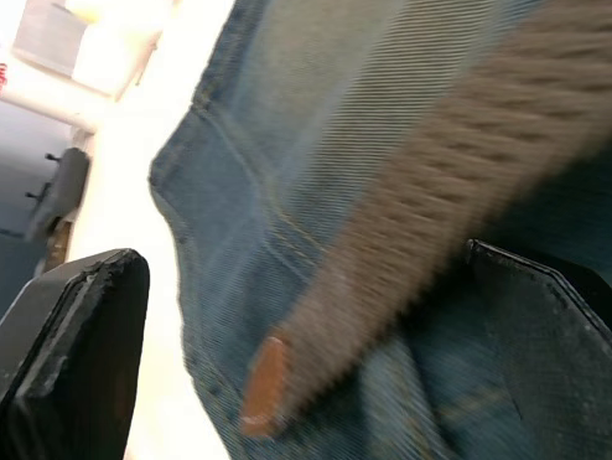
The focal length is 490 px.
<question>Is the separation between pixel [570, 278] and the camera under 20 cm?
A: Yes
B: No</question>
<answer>A</answer>
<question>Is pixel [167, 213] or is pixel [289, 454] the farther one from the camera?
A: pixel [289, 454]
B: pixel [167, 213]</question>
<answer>B</answer>
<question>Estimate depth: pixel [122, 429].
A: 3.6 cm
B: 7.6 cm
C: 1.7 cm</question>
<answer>B</answer>
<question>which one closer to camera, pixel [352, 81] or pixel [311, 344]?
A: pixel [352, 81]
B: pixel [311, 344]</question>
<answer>B</answer>
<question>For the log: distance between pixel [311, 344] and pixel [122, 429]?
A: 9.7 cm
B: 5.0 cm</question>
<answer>B</answer>
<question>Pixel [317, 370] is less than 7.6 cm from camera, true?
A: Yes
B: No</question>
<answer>B</answer>
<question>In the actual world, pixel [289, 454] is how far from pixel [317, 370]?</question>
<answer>2.8 cm.</answer>
